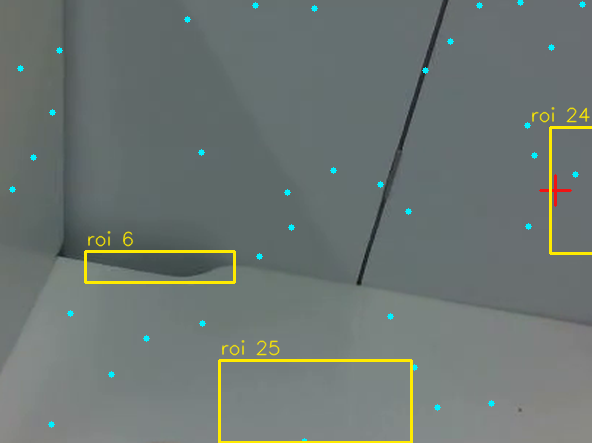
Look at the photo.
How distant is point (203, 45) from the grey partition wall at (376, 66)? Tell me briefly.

Just about 0.12 m.

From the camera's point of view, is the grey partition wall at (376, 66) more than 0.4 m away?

yep

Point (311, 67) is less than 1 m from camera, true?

yep

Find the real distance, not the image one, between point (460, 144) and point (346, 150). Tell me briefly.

Somewhere around 0.08 m.

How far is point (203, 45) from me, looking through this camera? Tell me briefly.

Somewhere near 0.64 m.

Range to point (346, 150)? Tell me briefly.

Depth: 0.69 m.

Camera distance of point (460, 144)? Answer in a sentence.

That's 0.68 m.

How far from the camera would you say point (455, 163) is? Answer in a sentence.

It's 0.69 m away.

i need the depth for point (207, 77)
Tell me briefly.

0.65 m, roughly.

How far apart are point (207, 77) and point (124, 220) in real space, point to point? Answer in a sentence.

It comes to 0.16 m.

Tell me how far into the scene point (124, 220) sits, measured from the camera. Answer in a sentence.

I'd say 0.74 m.

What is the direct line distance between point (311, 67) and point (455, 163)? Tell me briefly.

Close to 0.14 m.

